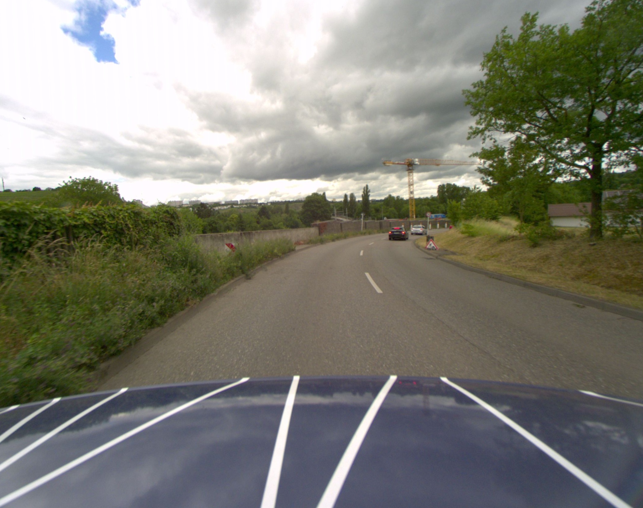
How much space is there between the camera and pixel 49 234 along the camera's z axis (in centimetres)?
356

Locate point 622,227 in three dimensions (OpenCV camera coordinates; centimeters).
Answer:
(843, -80, 886)

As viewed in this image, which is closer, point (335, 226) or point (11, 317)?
point (11, 317)

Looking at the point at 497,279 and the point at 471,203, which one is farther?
the point at 471,203

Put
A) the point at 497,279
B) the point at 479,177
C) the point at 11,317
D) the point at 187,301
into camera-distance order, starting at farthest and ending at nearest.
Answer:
the point at 479,177 > the point at 497,279 > the point at 187,301 > the point at 11,317

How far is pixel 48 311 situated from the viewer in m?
3.09

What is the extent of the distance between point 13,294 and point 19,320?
0.95 ft

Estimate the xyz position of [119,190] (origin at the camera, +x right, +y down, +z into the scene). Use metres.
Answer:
(-43.59, -13.58, 57.26)

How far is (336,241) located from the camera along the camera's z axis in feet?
96.5

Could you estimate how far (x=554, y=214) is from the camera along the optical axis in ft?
192

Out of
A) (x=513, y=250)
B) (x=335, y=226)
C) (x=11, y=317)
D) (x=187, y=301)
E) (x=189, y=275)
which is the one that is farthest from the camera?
(x=335, y=226)

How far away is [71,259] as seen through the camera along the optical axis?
160 inches

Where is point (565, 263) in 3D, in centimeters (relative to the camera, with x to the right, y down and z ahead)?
(730, 24, 941)

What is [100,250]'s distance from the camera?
4.55 m

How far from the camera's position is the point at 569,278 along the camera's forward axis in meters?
8.61

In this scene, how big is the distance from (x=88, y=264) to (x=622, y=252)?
40.9 ft

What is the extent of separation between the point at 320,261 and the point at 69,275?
11444 mm

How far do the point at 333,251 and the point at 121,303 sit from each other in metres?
17.3

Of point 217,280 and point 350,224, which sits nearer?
point 217,280

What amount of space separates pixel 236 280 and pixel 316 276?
3234 millimetres

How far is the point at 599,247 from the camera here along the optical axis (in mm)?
9526

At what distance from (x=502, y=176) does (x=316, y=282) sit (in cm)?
981

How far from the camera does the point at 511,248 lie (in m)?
13.1
